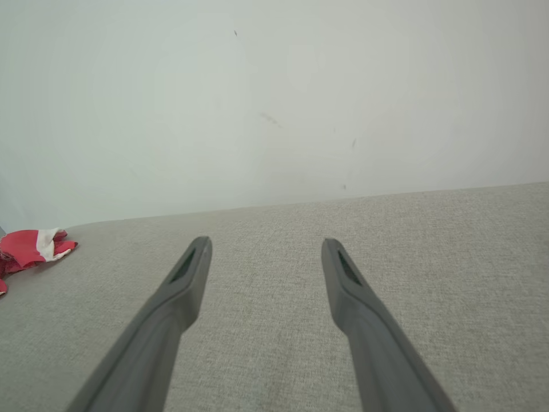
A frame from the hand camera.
* **the spot at pixel (79, 19) vs the spot at pixel (517, 305) depth delta:** 0.454m.
* **depth reading for the wall located at (271, 85):** 0.558m.
* **range to the spot at pixel (497, 169):** 0.509m.
